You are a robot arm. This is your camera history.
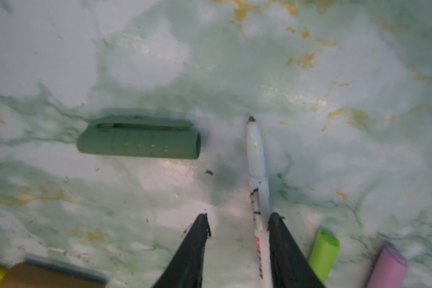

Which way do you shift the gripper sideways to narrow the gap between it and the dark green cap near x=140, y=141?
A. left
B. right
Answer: A. left
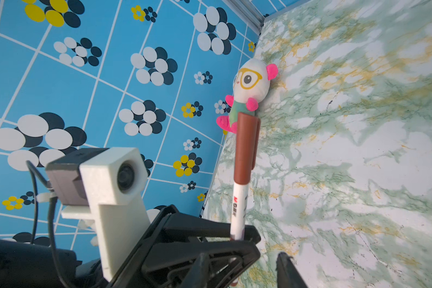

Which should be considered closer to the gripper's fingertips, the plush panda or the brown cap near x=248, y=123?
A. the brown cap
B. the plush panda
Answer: A. the brown cap
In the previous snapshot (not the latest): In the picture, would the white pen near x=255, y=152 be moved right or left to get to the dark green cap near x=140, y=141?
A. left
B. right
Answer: A. left
